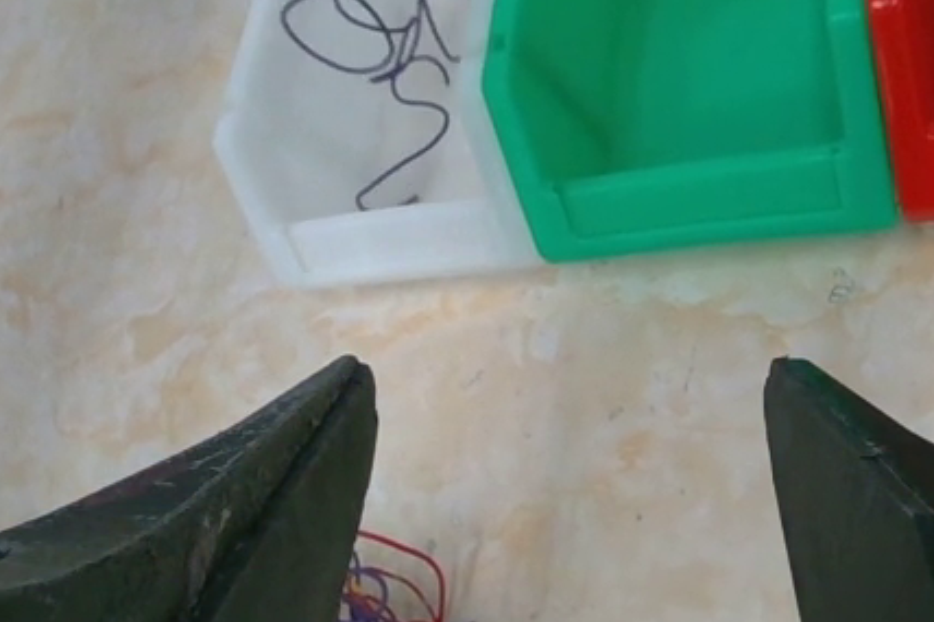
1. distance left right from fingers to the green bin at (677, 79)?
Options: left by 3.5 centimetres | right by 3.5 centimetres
right by 3.5 centimetres
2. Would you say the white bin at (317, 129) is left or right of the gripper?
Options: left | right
left
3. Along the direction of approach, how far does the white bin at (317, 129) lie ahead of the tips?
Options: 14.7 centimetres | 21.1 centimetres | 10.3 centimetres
21.1 centimetres
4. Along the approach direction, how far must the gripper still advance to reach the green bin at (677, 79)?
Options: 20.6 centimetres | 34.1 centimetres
20.6 centimetres
